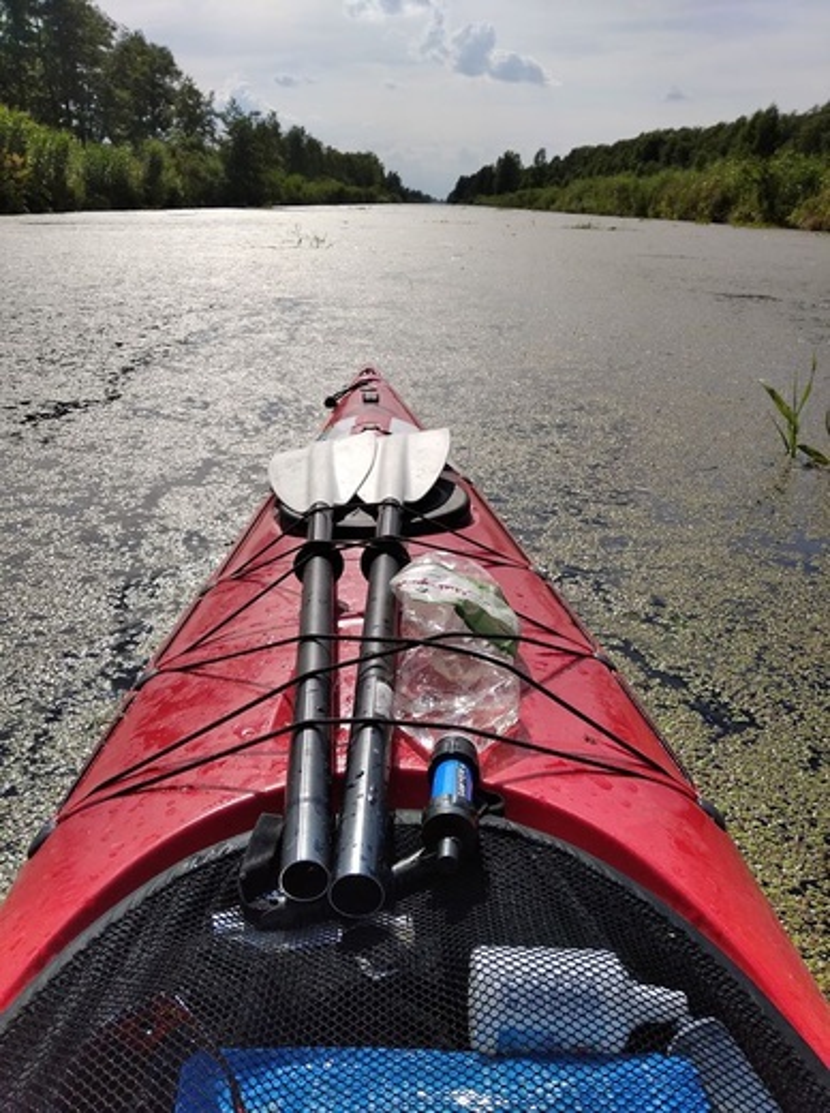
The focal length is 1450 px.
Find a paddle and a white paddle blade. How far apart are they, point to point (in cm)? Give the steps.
Paddle: pixel (377, 668), depth ~ 161.5 cm
White paddle blade: pixel (321, 471), depth ~ 233.3 cm
Difference in the image plane ~ 28.3 cm
Depth difference = 233.3 - 161.5 = 71.8 cm
Distance = sqrt(difference in the image plane**2 + depth difference**2) = sqrt(28.3**2 + 71.8**2) = 77.2 cm
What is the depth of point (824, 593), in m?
2.907
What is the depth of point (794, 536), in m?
3.266
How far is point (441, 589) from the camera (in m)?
1.729
